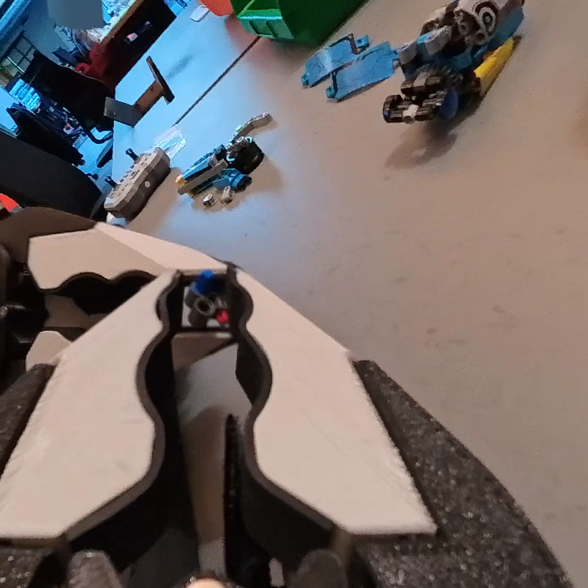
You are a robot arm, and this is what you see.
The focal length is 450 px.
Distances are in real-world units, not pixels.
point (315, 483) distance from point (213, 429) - 0.195 m
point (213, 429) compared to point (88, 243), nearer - point (88, 243)
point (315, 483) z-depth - 0.070 m
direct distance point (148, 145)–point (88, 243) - 0.658 m
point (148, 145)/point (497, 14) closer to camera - point (497, 14)
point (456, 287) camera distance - 0.222 m
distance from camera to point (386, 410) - 0.086 m
